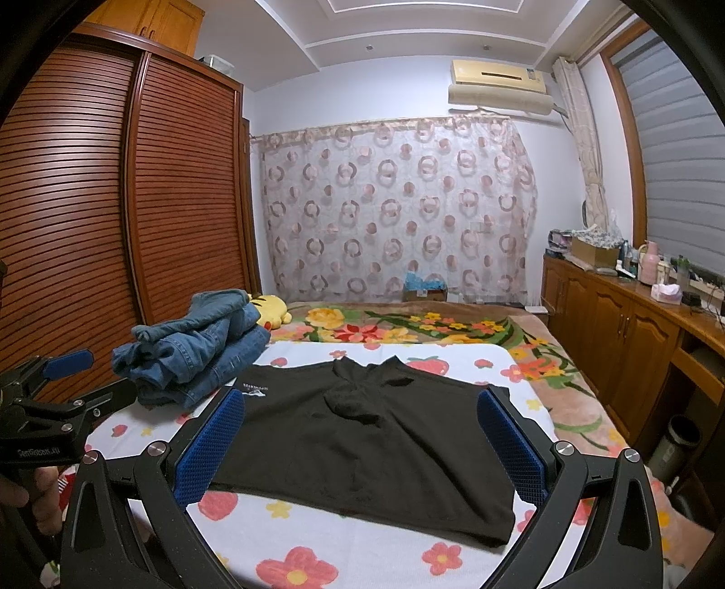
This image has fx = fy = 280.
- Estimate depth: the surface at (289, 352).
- 478 millimetres.
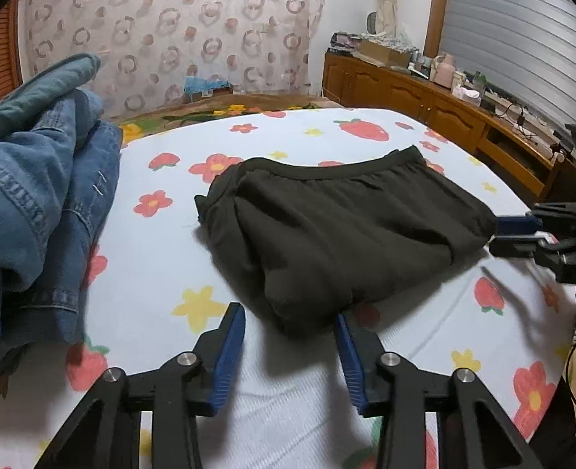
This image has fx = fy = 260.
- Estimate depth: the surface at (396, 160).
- 213 millimetres.
